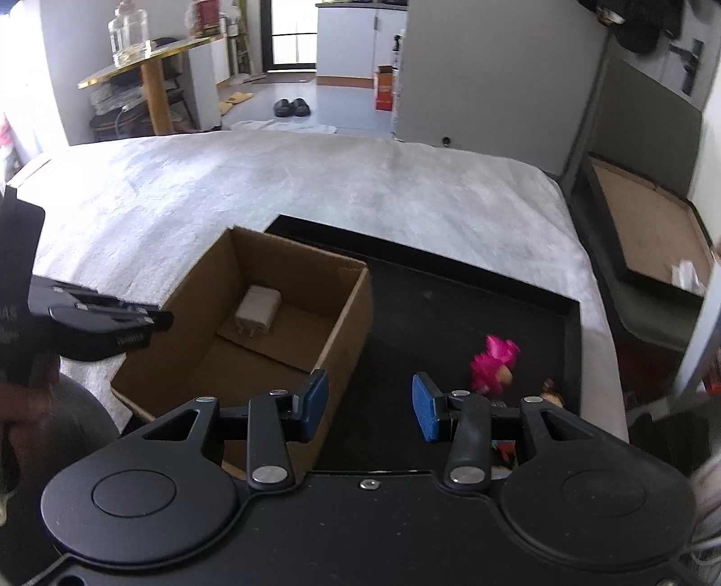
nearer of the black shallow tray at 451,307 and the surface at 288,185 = black shallow tray at 451,307
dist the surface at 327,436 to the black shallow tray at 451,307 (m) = 0.20
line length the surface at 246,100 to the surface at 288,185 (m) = 2.18
